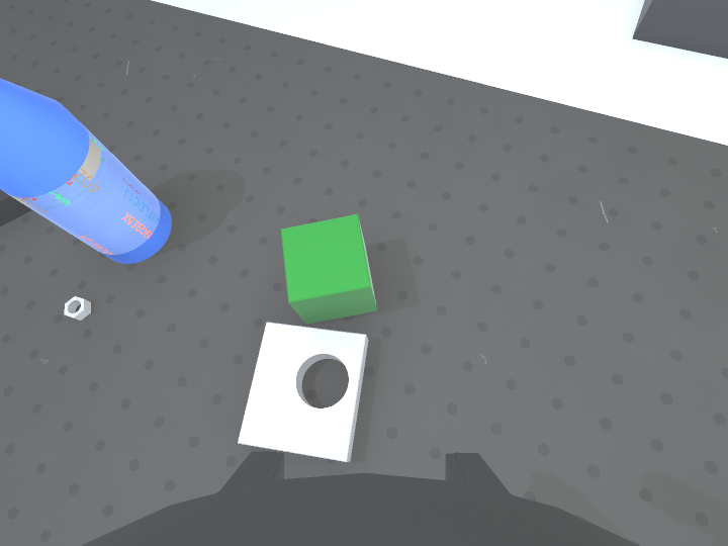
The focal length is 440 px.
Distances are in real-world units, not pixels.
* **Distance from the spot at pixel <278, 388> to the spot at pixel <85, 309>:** 141 millimeters
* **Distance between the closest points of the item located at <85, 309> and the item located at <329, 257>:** 138 millimeters
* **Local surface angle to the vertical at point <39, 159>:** 24 degrees
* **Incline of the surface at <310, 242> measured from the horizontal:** 0 degrees
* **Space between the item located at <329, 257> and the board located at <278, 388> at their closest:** 5 millimeters
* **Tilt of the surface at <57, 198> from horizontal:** 90 degrees
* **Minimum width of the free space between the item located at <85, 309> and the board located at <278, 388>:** 122 millimeters
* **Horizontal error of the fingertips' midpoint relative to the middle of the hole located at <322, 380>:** 53 millimeters
